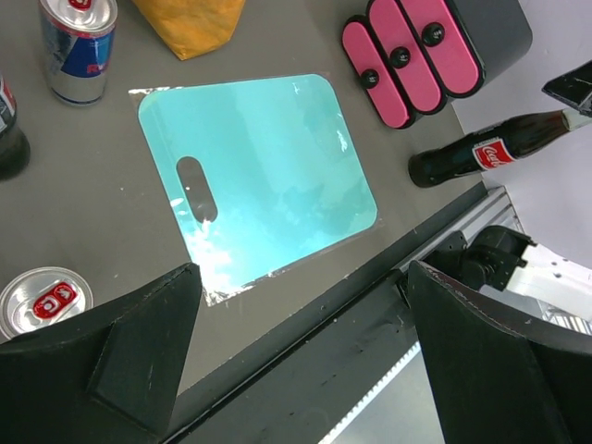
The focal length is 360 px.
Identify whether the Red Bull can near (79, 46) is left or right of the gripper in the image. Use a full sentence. Horizontally, the Red Bull can near (79, 46) is offset from the gripper to the left.
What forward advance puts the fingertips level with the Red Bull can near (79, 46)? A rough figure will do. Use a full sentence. Along the tool axis, the Red Bull can near (79, 46) sits beyond the tool tip by 0.21 meters.
